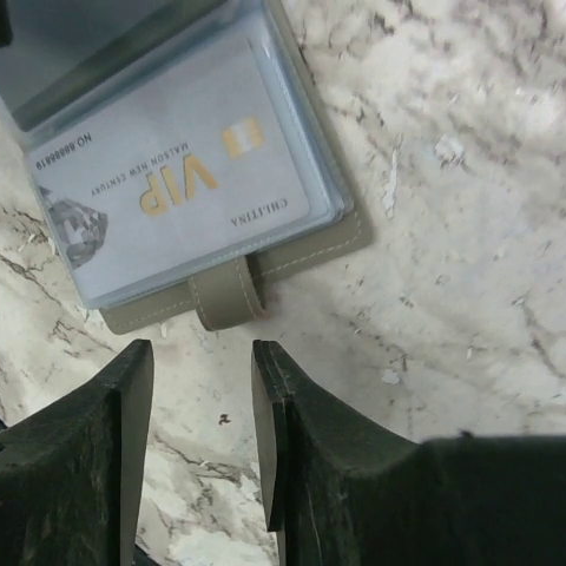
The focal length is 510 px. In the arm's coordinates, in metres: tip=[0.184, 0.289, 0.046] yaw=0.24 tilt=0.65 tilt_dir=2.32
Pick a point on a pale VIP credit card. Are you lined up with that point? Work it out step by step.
Pale VIP credit card: at (169, 182)
Going straight down, the gripper lands at: (224, 326)
Gap right in the picture ≈ -0.018 m
Gap up in the picture ≈ 0.046 m
Picture right, in the arm's axes = (cos(yaw), sin(yaw)) = (cos(0.24), sin(0.24)) = (0.971, 0.238)
Picture up, in the arm's axes = (-sin(yaw), cos(yaw)) = (-0.238, 0.971)
Move = gap right × picture right + gap up × picture up = -0.018 × (0.971, 0.238) + 0.046 × (-0.238, 0.971) = (-0.028, 0.040) m
New position = tip + move = (0.184, 0.289) + (-0.028, 0.040) = (0.156, 0.329) m
Length of the move = √((-0.028)² + 0.040²) = 0.049 m
Lined up (within 0.02 m)? 0.049 ≥ 0.02, so no
